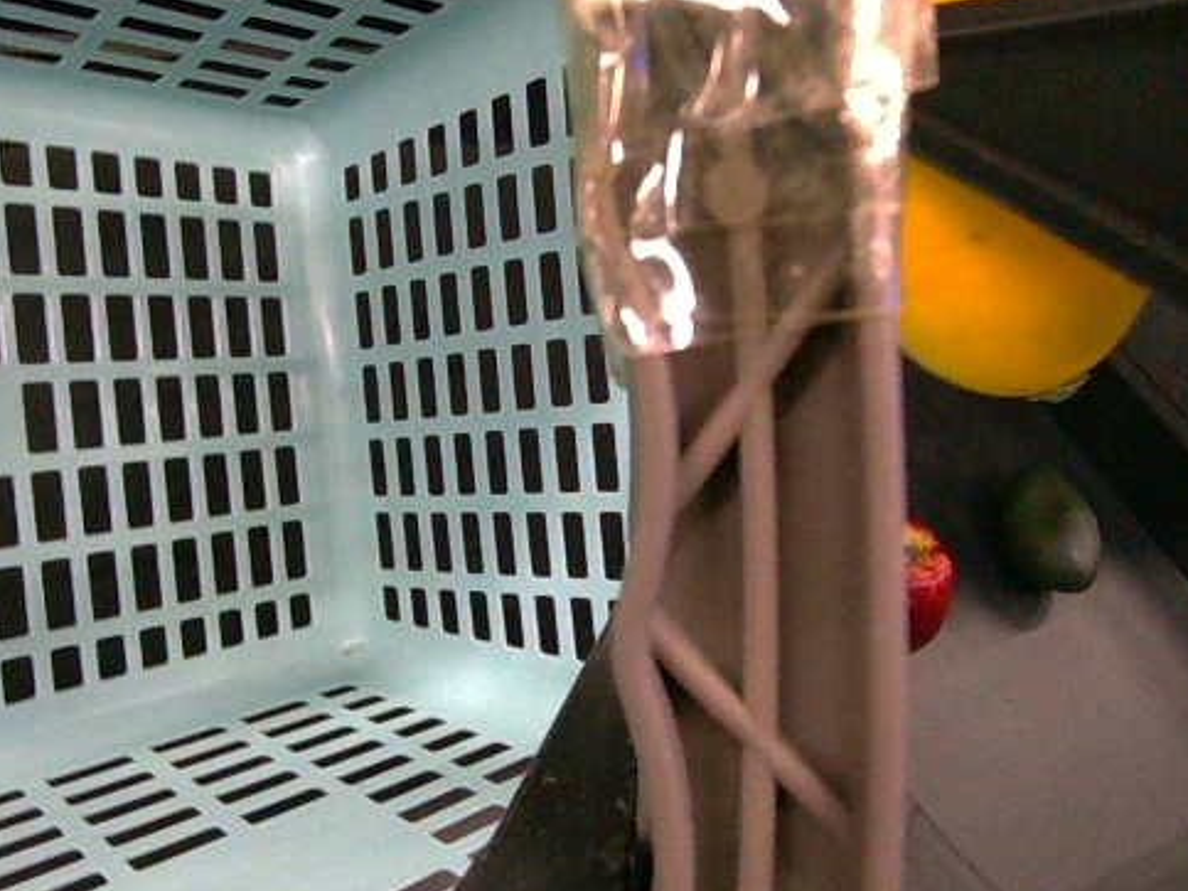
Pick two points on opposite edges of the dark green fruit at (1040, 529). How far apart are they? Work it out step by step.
True span ≈ 6.7 cm
Opposite edges: (1002, 529), (1098, 529)
Span in the image = 1098 - 1002 = 96 px
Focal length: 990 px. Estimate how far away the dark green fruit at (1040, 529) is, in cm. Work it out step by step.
Distance = focal length * true span / span in the image = 990 * 6.7 / 96 = 69.1 cm
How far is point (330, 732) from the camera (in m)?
0.291
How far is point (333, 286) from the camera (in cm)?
32.4
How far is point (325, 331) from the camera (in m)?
0.326
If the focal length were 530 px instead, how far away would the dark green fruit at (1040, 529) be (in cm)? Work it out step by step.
Distance = focal length * true span / span in the image = 530 * 6.7 / 96 = 37.0 cm
